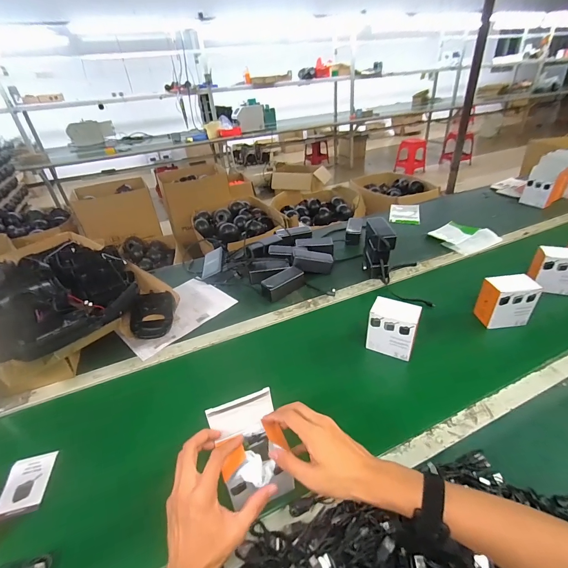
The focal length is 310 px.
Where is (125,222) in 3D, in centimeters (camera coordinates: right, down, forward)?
(-112.3, -43.8, 220.6)

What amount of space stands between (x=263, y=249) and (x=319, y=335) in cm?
34.7

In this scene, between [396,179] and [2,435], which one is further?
[396,179]

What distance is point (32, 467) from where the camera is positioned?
0.535 metres

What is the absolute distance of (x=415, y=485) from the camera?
354 mm

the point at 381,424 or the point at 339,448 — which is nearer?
the point at 339,448

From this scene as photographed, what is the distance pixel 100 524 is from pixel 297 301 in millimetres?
620

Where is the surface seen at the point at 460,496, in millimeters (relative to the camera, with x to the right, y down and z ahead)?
(189, 228, 334)

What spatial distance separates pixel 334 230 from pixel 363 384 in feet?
1.996

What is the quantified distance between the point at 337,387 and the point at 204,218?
151.3cm

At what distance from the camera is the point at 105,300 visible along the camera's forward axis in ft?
2.439

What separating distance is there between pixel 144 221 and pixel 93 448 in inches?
73.76

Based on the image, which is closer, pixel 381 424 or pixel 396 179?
pixel 381 424

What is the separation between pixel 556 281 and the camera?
32.73 inches

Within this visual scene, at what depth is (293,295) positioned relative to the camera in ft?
2.951

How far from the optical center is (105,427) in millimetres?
665

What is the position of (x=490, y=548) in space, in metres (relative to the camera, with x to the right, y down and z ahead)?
(0.205, 0.263, 0.309)

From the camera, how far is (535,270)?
858 millimetres

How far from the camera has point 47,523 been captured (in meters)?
0.522

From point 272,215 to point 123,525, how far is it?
170.0 cm

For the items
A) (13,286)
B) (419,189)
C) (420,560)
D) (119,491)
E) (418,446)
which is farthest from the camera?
(419,189)

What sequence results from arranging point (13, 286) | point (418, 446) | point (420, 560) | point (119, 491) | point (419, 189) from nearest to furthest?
1. point (420, 560)
2. point (418, 446)
3. point (119, 491)
4. point (13, 286)
5. point (419, 189)

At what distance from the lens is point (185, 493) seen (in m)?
0.372
